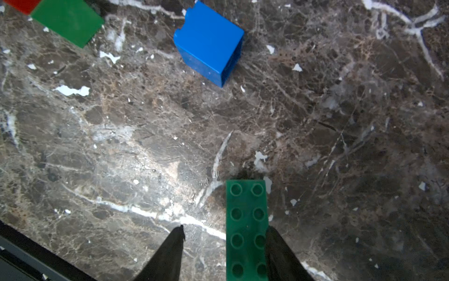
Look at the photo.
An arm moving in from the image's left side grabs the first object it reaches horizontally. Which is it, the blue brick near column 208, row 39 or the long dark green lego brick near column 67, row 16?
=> the long dark green lego brick
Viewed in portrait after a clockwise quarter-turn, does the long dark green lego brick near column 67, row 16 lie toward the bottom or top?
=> top
